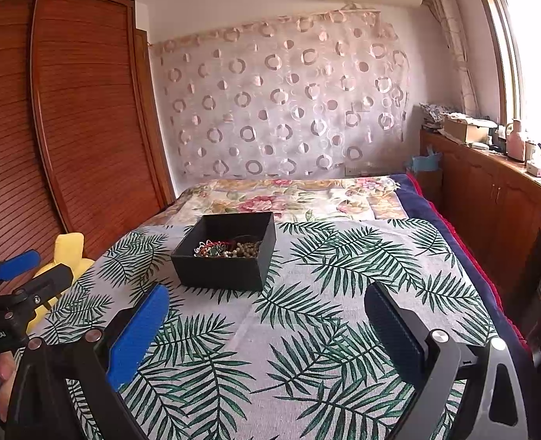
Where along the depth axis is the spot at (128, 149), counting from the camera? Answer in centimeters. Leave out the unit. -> 113
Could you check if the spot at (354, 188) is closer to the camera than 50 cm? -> No.
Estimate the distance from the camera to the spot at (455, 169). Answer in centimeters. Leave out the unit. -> 132
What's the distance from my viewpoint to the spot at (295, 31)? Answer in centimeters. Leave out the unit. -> 160
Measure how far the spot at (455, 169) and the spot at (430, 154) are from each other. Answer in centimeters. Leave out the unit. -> 35
